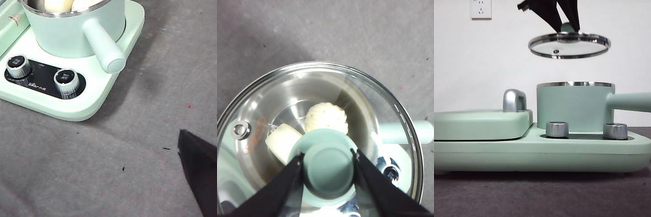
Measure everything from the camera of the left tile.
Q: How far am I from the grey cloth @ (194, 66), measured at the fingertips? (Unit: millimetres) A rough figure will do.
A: 379
